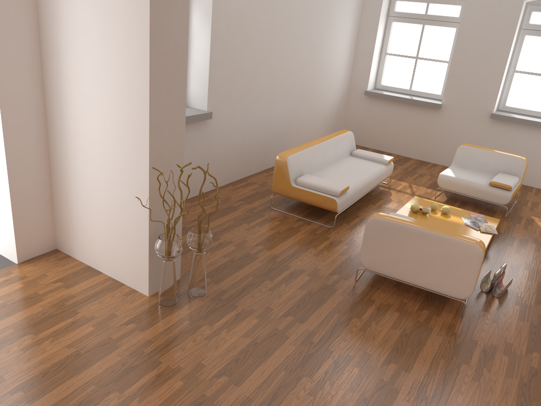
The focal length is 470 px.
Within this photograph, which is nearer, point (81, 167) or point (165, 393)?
point (165, 393)

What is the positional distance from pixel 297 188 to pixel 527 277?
2419mm

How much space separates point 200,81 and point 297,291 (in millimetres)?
2686

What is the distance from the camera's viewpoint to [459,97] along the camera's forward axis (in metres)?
7.54

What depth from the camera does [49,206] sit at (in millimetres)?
3912

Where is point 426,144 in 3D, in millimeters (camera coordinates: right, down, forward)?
(2671, -1008, 8015)

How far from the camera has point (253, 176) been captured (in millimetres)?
6412

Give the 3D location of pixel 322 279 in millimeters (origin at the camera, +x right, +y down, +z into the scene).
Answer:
(451, 661, 4059)

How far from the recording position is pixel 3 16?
319cm

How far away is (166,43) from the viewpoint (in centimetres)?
300

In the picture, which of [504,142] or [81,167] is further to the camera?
[504,142]

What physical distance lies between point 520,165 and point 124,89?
5.27 meters

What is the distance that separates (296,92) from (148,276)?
4.23 m

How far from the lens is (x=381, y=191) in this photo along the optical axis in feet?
20.9

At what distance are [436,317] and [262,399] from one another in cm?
168

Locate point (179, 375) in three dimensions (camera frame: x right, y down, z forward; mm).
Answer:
(-548, 1044, 2835)

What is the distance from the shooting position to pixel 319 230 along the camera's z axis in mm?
4999

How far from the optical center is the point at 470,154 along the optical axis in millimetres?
6519

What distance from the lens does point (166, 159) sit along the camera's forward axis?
10.8 feet

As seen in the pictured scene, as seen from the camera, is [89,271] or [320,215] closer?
[89,271]

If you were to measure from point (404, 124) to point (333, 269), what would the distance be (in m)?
4.70

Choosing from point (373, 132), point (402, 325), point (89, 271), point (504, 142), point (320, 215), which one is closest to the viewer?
point (402, 325)

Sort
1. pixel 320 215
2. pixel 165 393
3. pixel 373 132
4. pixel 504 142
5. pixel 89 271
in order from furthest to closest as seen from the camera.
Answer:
pixel 373 132 > pixel 504 142 > pixel 320 215 > pixel 89 271 > pixel 165 393
